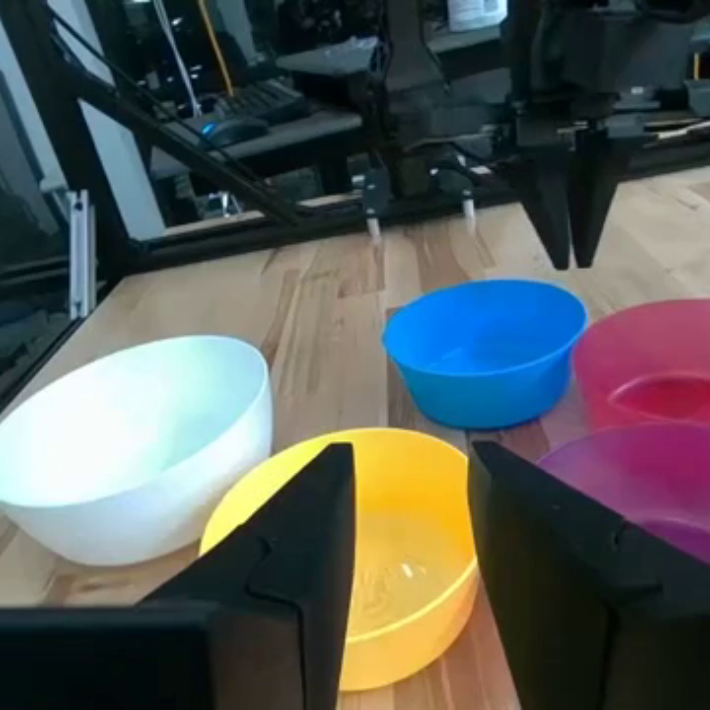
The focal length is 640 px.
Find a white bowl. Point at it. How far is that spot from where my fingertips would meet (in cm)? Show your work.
Where the fingertips would meet: at (419, 466), depth ≈ 10.9 cm
White bowl: at (117, 456), depth ≈ 39.6 cm
Ahead = object depth - fingertip depth = 39.6 - 10.9 = 28.7 cm
Right of the fingertips ≈ -15.9 cm
Down from the fingertips ≈ 4.3 cm
Straight-line distance = sqrt(ahead^2 + right^2 + down^2) = sqrt(28.7^2 + (-15.9)^2 + 4.3^2) = 33.1 cm
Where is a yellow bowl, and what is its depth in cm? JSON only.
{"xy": [415, 580], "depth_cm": 27.5}
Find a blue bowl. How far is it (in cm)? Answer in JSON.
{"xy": [480, 338], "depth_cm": 43.7}
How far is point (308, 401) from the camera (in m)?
0.431
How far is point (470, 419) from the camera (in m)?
0.360
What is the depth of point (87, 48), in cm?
66.0
